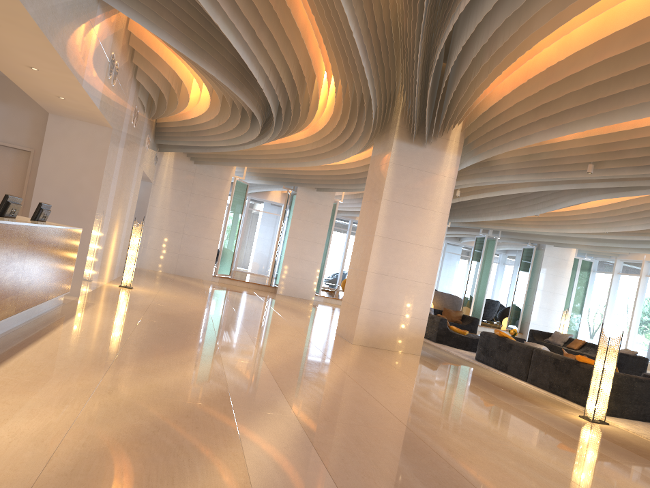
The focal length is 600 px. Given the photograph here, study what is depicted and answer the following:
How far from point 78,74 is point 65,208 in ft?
10.6

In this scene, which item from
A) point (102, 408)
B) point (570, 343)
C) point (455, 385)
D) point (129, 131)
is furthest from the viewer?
point (570, 343)

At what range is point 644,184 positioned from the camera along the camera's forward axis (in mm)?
9731

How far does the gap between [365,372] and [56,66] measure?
4.76 metres

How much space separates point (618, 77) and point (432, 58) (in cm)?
203

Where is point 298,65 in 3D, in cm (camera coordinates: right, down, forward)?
(-38, -259, 898)

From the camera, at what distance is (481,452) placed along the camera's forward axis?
184 inches

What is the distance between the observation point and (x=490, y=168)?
11920 millimetres

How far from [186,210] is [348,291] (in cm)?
961

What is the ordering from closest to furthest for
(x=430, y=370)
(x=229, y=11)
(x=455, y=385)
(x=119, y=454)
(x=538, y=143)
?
(x=119, y=454) → (x=229, y=11) → (x=455, y=385) → (x=430, y=370) → (x=538, y=143)

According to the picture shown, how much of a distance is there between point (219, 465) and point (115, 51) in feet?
21.9

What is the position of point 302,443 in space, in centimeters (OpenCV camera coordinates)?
(-15, 135, 403)

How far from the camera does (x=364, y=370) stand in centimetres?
763

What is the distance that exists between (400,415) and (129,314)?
4616 millimetres

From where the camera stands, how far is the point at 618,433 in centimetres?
669

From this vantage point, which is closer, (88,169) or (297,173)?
(88,169)

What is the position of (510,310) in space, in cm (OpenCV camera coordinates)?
(702, 253, 2260)

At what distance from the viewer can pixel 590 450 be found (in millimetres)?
5506

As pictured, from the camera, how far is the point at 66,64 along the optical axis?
19.5ft

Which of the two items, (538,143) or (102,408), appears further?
(538,143)

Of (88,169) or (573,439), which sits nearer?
(573,439)

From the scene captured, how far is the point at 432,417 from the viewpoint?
563cm

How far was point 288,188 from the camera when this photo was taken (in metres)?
20.0
